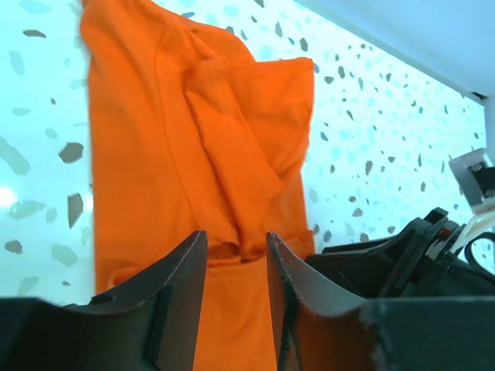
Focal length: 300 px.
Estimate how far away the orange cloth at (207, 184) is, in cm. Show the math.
Real size ≈ 20.9 cm
Opposite edges: (93, 185), (301, 184)
Apparent size = sqrt((301 - 93)^2 + (185 - 184)^2) = 208 px
Distance from the camera = focal length * real size / apparent size = 300 * 20.9 / 208 = 30.1 cm
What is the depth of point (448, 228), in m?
0.218
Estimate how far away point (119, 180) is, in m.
0.248
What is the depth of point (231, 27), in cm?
32.9
